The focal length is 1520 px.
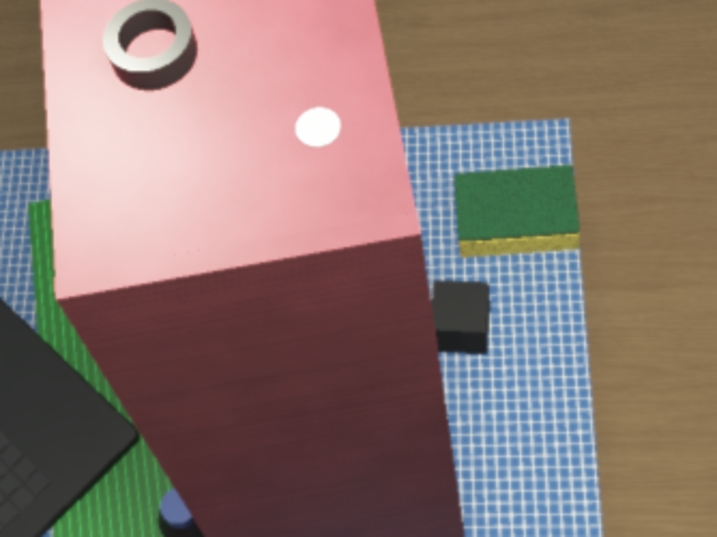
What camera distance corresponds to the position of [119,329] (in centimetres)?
79.7

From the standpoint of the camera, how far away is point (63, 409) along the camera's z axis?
1386mm

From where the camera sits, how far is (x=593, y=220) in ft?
7.071

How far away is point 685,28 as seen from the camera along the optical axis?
2.282 m

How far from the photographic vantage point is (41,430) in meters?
1.378

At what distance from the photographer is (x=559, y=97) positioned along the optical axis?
2251 millimetres

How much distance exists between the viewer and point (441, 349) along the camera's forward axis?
138.1 centimetres

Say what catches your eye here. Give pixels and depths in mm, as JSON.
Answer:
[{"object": "cube", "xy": [462, 316], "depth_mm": 1349}, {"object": "sponge", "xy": [516, 211], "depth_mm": 1402}]

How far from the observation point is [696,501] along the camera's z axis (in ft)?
6.443
